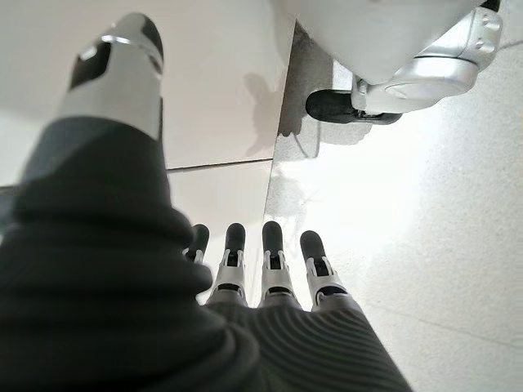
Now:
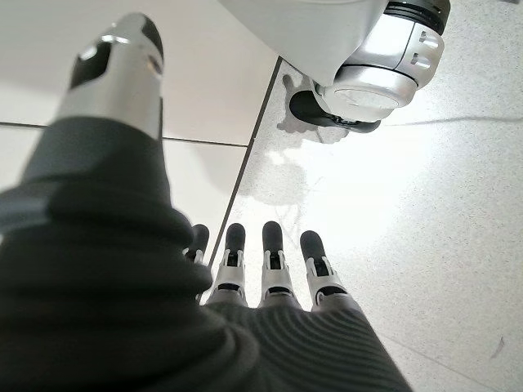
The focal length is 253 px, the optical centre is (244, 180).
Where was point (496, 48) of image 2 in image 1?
[507, 13]
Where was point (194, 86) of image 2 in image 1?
[231, 108]
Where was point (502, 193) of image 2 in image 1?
out of view
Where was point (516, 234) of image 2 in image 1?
out of view
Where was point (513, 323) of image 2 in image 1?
out of view
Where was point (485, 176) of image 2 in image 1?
out of view
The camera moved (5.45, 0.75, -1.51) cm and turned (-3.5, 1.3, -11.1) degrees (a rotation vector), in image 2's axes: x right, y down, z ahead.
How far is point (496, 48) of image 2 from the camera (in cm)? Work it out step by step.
In image 1: (507, 13)
Lens distortion: too large to triangulate
Depth ≈ 47.1 cm
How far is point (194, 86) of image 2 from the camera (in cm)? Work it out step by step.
In image 1: (231, 108)
Lens distortion: small
Without the rotation = (231, 108) rotated by (3.5, -1.3, 11.1) degrees = (241, 89)
Disparity in x = 241 - 194 = 47 px
Pixels from centre = 241 - 244 = -3 px
Depth = (focal length × move right - pixels from centre × move ahead) / disparity = (253 × 5.45 - (-3) × (-1.51)) / 47 = (1378.85 - 4.53) / 47 = 1374.32 / 47 = 29.2 cm
